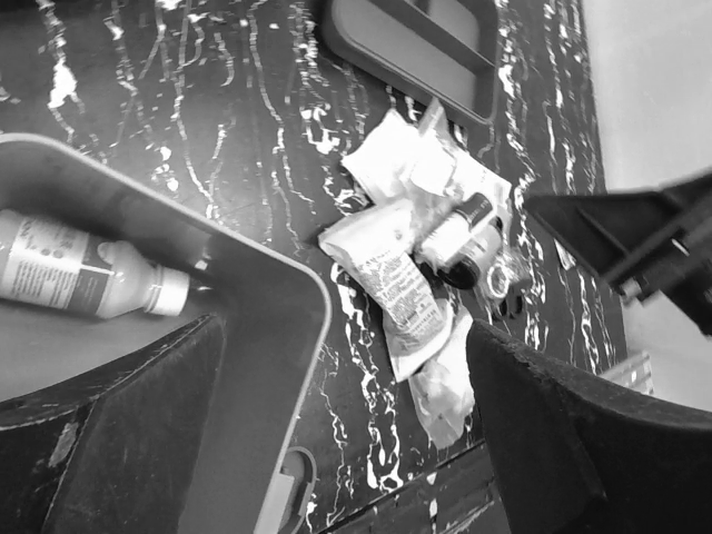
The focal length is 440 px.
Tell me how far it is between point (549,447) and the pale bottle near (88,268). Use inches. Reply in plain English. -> As the crow flies, point (549,447) to the pale bottle near (88,268) is 8.9 inches.
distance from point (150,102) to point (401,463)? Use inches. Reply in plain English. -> The distance from point (150,102) to point (401,463) is 14.2 inches.
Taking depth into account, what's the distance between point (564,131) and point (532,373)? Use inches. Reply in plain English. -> The actual distance between point (564,131) and point (532,373) is close to 24.6 inches.
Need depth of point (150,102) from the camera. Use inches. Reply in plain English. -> In camera coordinates, point (150,102) has a depth of 11.5 inches.
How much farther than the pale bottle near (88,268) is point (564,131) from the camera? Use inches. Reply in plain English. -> The depth offset of point (564,131) relative to the pale bottle near (88,268) is 15.4 inches.
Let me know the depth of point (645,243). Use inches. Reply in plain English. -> Point (645,243) is at a depth of 10.1 inches.
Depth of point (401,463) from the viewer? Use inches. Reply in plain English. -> In this image, the depth of point (401,463) is roughly 15.8 inches.
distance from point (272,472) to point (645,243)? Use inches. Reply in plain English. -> Taking depth into account, point (272,472) and point (645,243) are 9.7 inches apart.
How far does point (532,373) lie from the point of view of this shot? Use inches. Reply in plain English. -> From the viewpoint of this photo, point (532,373) is 3.7 inches away.
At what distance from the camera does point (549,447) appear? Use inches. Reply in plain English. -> From where the picture was taken, point (549,447) is about 3.4 inches away.
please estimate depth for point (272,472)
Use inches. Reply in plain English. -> The camera sees point (272,472) at a depth of 7.9 inches.
